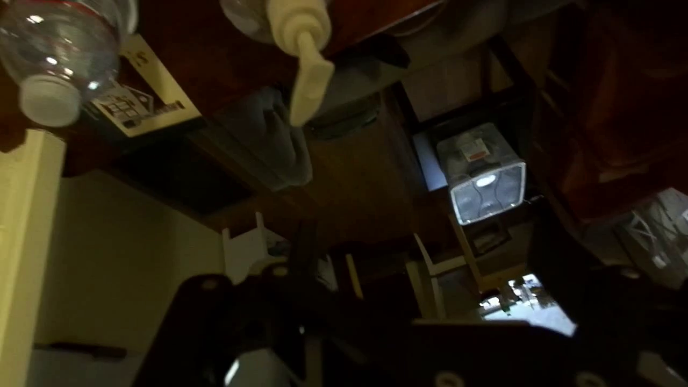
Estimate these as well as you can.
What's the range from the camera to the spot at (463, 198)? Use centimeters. 170.6 centimeters.
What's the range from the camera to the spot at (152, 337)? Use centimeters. 188.4 centimeters.
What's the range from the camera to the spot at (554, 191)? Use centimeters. 272.8 centimeters.
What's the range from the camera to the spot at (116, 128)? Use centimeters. 50.8 centimeters.
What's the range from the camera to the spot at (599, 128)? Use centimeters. 195.6 centimeters.
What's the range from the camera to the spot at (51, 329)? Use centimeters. 148.0 centimeters.
